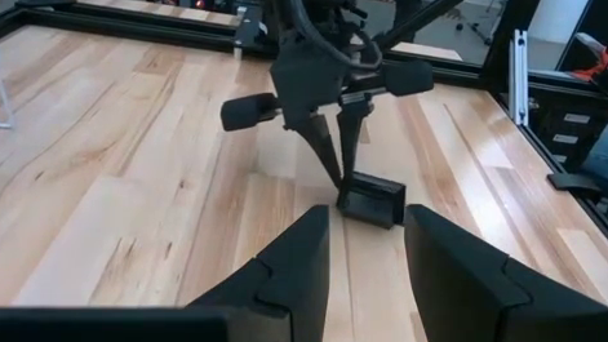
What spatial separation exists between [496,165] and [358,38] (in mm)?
272

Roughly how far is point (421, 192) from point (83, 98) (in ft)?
1.27

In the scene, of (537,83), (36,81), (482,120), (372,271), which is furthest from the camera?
(537,83)

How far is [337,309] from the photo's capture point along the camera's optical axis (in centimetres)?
30.1

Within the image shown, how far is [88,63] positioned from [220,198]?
1.021 ft

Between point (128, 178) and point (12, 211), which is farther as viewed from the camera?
point (128, 178)

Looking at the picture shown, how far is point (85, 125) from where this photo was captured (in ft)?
1.44

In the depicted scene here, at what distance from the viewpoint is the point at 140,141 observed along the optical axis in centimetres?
43.0

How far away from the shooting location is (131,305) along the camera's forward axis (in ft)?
0.93

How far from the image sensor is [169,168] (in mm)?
402

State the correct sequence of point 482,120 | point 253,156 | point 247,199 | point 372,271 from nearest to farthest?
point 372,271 → point 247,199 → point 253,156 → point 482,120

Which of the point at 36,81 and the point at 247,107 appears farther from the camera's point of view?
the point at 36,81

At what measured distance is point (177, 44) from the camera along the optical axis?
0.64 metres

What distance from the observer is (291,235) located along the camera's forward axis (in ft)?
0.28

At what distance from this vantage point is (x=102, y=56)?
57.3 centimetres

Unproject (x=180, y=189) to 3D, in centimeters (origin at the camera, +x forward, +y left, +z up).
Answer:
(38.1, 11.0, -1.6)

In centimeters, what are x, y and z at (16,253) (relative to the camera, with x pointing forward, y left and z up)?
(30.4, 19.9, -5.7)

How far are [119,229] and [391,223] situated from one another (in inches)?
8.79

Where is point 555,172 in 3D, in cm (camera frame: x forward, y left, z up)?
(49.1, -30.9, -0.2)

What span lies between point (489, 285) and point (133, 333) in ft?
0.17

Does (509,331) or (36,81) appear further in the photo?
(36,81)

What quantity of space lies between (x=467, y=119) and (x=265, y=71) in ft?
0.98

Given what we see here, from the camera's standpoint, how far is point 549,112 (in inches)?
26.88
